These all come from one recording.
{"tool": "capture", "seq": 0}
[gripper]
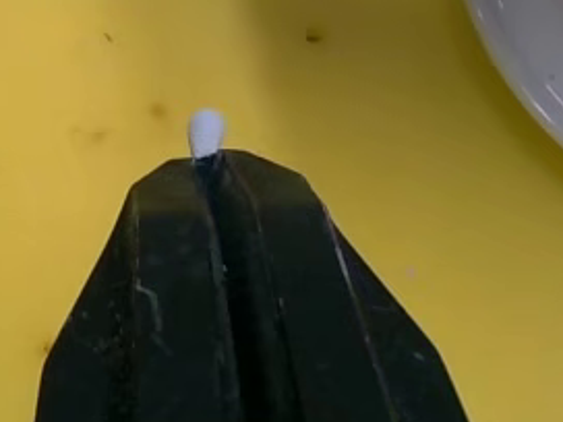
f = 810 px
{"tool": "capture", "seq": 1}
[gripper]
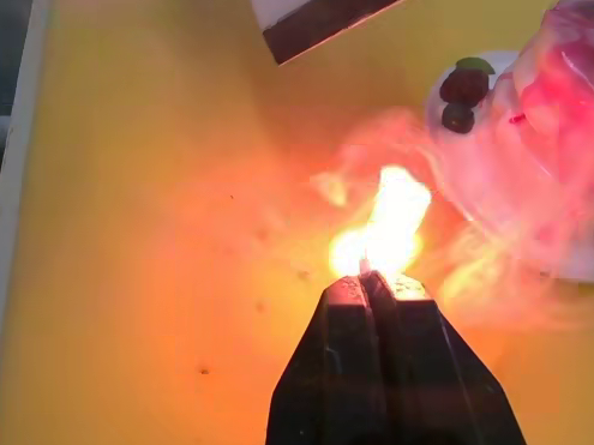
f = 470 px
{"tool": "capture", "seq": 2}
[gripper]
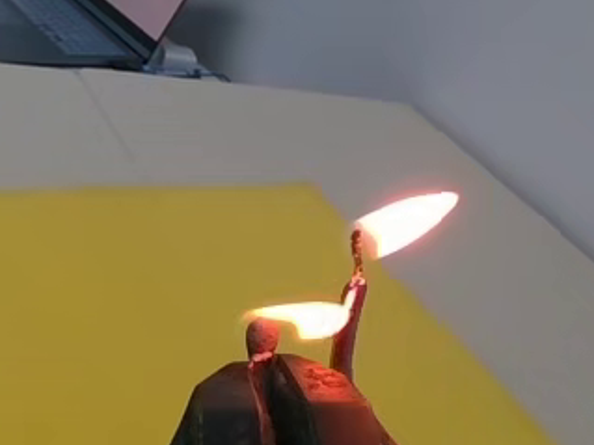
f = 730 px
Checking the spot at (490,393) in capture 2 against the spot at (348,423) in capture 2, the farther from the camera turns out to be the spot at (490,393) in capture 2.
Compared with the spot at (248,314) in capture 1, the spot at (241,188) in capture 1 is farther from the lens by 1.1in.
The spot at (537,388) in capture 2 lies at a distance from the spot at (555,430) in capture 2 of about 1.5in.
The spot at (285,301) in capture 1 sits 6.7in from the camera.
